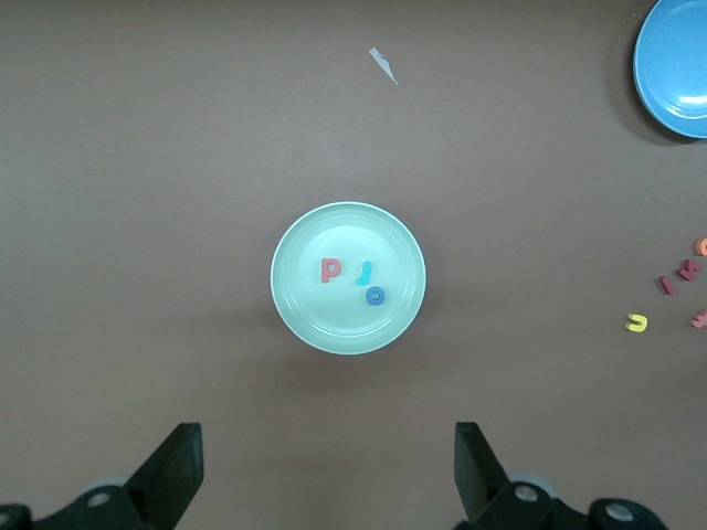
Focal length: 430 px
The green plate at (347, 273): still ahead of the fingertips after they advance 800 mm in the direction they face?
1: No
2: Yes
1
Vertical offset of the green plate w.r.t. gripper axis, gripper frame.
1: 23 mm down
2: 23 mm up
2
